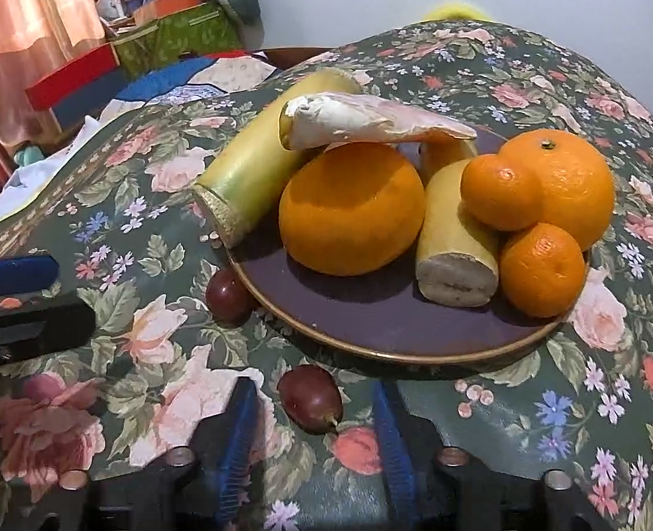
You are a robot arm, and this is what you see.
The point at 496,337 — depth? Answer in a sentence. The estimated depth of the point at 496,337 from the camera is 12.6 centimeters.
The point at 509,443 and the point at 492,54: which of them is farther from the lens? Answer in a sentence. Checking the point at 509,443 against the point at 492,54, the farther from the camera turns out to be the point at 492,54.
How far into the scene is the point at 387,348, counting from the camera? Answer in a sentence. The camera sees the point at 387,348 at a depth of 12.5 centimeters.
how far is the point at 446,161 from the point at 509,443 in real life
Answer in a sentence. The direct distance between the point at 509,443 and the point at 446,161 works out to 13.2 centimeters.
